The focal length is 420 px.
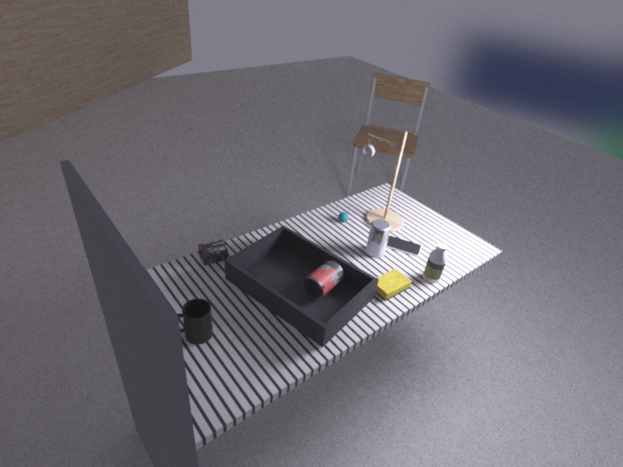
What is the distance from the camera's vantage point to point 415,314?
7.666 feet

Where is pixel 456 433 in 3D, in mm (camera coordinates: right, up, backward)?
(617, -849, -1797)

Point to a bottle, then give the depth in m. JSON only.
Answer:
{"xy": [435, 264], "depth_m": 1.326}

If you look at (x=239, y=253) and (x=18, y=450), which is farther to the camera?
(x=18, y=450)

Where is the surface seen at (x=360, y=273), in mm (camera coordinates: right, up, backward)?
(148, -120, -1270)

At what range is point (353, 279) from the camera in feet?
4.27

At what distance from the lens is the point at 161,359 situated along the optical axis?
2.489 ft

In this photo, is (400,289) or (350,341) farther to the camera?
(400,289)

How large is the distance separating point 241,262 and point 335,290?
0.987ft

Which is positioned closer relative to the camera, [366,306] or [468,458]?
[366,306]

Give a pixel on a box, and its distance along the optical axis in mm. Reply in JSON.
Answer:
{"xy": [212, 252], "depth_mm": 1323}

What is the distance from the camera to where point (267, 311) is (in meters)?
1.21

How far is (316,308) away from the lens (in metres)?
1.23

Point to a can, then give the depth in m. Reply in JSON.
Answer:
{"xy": [378, 238], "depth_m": 1.397}

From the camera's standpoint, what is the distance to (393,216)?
164.5cm

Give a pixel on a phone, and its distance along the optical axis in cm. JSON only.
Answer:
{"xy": [403, 246], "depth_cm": 150.5}

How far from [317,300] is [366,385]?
0.88 meters

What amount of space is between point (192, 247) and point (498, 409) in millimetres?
1875

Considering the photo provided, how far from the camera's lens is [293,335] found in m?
1.14

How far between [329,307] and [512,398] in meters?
1.27

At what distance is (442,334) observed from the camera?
224.0 cm
